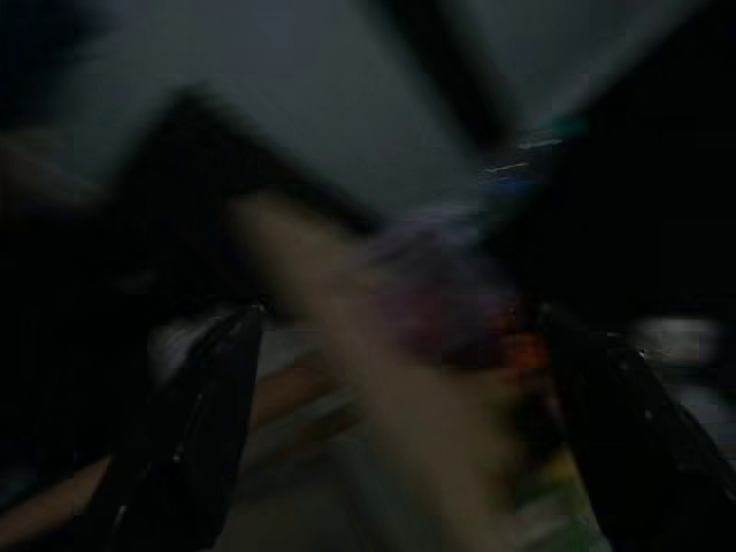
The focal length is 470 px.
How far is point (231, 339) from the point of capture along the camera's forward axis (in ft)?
0.30

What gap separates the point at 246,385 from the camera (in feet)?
0.32

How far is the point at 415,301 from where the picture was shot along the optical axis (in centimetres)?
43.0

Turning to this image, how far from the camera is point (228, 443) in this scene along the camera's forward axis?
0.08m

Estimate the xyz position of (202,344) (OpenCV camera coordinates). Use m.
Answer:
(-0.032, 0.013, 0.088)

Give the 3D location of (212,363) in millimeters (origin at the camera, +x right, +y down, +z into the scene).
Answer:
(-28, 16, 82)

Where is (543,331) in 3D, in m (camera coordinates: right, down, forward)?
(0.040, 0.013, 0.111)

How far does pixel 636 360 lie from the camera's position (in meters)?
0.08

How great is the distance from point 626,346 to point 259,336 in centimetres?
7.7

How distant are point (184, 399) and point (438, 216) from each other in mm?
358

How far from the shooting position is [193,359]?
0.275 feet

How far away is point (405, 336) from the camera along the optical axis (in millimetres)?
430

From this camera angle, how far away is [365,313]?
0.43 meters

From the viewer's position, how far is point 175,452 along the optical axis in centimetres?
6.5
